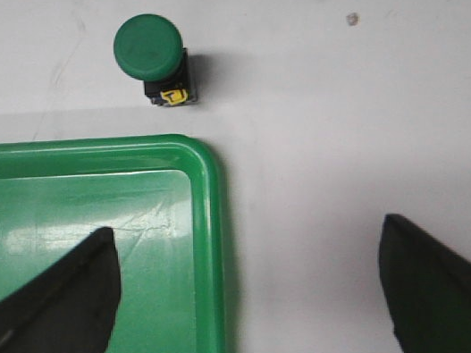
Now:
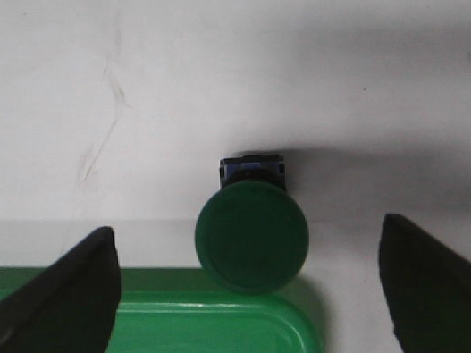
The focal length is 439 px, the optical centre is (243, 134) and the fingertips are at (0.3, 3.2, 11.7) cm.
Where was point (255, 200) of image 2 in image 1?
[148, 21]
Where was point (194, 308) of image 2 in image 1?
[122, 146]
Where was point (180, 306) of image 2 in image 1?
[112, 147]
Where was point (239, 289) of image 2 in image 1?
[141, 72]
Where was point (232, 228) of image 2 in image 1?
[135, 37]
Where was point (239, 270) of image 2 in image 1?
[139, 60]
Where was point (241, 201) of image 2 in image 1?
[140, 21]
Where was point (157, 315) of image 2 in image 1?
[96, 154]
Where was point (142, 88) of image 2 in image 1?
[97, 22]
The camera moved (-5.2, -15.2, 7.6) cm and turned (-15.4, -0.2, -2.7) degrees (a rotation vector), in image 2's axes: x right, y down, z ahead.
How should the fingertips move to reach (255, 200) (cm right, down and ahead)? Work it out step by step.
Match in image 1: (148, 21)
Lens distortion: small
Without the rotation = (148, 21) rotated by (15.4, 0.2, 2.7) degrees = (148, -123)
Disparity in y = -123 − 200 = -323 px
Pixels from centre = -123 − 134 = -257 px
Depth = (focal length × move down − pixels from centre × move ahead) ÷ disparity = (439 × (-15.2) − (-257) × 7.6) ÷ (-323) = (-6672.8 − (-1953.2)) ÷ (-323) = -4719.6 ÷ (-323) = 14.6 cm
Right of the camera = (x − centre x) × depth ÷ focal length = (255 − 243) × 14.6 ÷ 439 = 0.4 cm
Down from the camera = (y − centre y) × depth ÷ focal length = (200 − 134) × 14.6 ÷ 439 = 2.2 cm
From the fingertips = (right, down, depth) − fingertips = (0.4, 2.2, 14.6) − (0.3, 3.2, 11.7) = (0.1, -1.0, 2.9) cm
Would the fingertips close on that exact spot? no
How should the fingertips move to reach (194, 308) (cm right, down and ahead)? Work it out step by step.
Match in image 1: (122, 146)
Lens distortion: small
Without the rotation = (122, 146) rotated by (15.4, 0.2, 2.7) degrees = (122, 20)
Disparity in y = 20 − 308 = -288 px
Pixels from centre = 20 − 134 = -114 px
Depth = (focal length × move down − pixels from centre × move ahead) ÷ disparity = (439 × (-15.2) − (-114) × 7.6) ÷ (-288) = (-6672.8 − (-866.4)) ÷ (-288) = -5806.4 ÷ (-288) = 20.2 cm
Right of the camera = (x − centre x) × depth ÷ focal length = (194 − 243) × 20.2 ÷ 439 = -2.3 cm
Down from the camera = (y − centre y) × depth ÷ focal length = (308 − 134) × 20.2 ÷ 439 = 8.0 cm
From the fingertips = (right, down, depth) − fingertips = (-2.3, 8.0, 20.2) − (0.3, 3.2, 11.7) = (-2.6, 4.8, 8.5) cm
Would the fingertips close on that exact spot? no
